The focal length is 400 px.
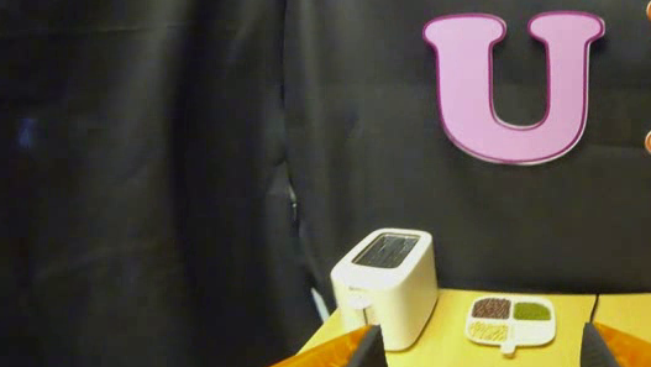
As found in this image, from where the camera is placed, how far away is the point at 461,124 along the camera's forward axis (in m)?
0.635

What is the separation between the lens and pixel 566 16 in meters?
0.470

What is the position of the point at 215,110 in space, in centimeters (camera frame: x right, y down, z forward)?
(-20.7, -13.9, 69.1)

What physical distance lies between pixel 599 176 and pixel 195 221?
2.294 feet

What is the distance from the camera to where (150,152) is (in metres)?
0.599

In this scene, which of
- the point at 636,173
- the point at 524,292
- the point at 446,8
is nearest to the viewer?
the point at 636,173

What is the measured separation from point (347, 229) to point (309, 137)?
23.0 centimetres

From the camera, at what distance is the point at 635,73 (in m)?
0.442

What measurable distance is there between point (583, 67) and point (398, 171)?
39.4cm

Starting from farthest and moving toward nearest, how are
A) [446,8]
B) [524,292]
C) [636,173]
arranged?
1. [524,292]
2. [446,8]
3. [636,173]

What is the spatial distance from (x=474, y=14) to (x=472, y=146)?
0.852ft

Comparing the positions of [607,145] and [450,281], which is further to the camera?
[450,281]

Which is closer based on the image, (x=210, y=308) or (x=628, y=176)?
(x=628, y=176)

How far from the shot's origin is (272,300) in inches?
32.70

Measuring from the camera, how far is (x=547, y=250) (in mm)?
623

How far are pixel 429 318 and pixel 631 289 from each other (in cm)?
40.1

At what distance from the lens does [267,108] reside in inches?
30.92

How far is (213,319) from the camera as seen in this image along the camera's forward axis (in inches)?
28.02

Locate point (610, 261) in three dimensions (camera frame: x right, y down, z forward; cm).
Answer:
(49.9, 17.7, 56.6)

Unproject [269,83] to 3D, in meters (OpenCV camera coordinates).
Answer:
(-0.123, -0.221, 0.781)

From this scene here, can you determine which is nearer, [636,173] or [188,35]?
[636,173]

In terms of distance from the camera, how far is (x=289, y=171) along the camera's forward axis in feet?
2.820

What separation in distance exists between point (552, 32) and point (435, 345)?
23.67 inches
